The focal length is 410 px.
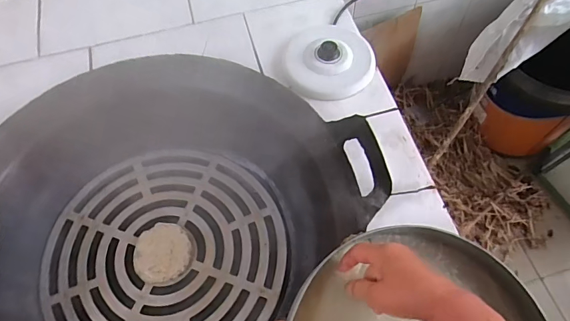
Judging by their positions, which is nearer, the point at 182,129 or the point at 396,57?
the point at 182,129

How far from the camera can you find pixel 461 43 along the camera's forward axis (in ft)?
4.55

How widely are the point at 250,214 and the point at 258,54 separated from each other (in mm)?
294

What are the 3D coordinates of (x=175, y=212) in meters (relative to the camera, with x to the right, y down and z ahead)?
(-0.190, 0.091, 0.707)

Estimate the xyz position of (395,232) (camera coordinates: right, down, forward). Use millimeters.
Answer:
(144, 94, 531)

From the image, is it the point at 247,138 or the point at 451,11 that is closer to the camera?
the point at 247,138

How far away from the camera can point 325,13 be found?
0.79 meters

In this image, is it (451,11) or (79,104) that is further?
(451,11)

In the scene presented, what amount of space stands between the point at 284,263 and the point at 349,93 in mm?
303

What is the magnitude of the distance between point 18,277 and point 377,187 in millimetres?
563

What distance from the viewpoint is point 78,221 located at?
27.55 inches

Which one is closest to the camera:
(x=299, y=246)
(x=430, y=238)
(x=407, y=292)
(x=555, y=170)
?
(x=407, y=292)

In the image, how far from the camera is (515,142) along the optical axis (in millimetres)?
1419

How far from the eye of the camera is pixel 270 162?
721 millimetres

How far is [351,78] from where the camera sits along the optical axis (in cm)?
69.9

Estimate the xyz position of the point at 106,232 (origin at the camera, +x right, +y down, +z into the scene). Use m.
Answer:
(-0.300, 0.122, 0.686)

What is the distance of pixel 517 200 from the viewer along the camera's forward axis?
52.54 inches

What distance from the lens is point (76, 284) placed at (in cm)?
65.0

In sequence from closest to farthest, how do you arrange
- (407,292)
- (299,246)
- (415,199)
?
(407,292) < (415,199) < (299,246)

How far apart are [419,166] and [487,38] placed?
765 mm

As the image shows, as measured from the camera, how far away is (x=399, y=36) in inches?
50.10

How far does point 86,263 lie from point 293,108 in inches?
16.63

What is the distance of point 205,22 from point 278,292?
0.53m
